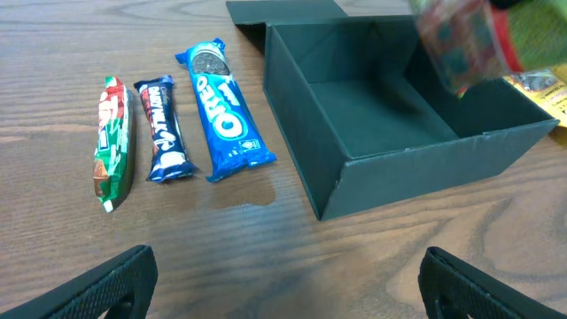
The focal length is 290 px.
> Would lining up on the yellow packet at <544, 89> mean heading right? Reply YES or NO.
YES
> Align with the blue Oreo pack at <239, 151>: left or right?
Left
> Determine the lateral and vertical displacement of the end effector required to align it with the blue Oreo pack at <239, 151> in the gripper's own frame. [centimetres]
Left by 3.7 cm and down by 2.5 cm
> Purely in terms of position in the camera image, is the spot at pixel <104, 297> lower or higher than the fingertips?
Lower
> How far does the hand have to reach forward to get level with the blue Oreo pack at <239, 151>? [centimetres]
14.6 cm
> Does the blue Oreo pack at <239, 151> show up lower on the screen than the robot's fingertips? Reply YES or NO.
NO
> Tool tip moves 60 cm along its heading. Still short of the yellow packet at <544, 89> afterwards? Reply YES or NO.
NO
